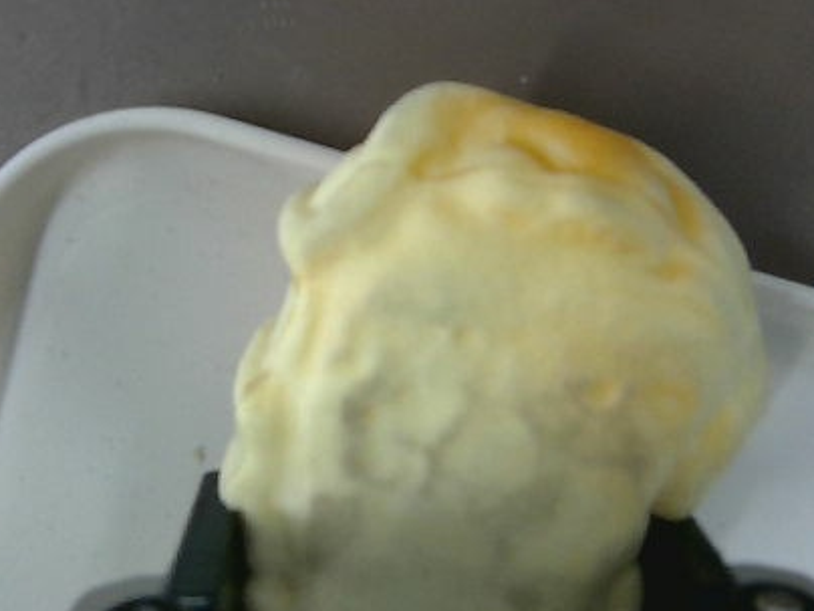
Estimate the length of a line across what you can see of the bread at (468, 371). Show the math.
Physical span ≈ 7.5 cm
Endpoints: (240, 371), (764, 371)
Apparent span = 764 - 240 = 524 px
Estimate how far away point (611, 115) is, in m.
0.157
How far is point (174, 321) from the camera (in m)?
0.158
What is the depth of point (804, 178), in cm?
15.9
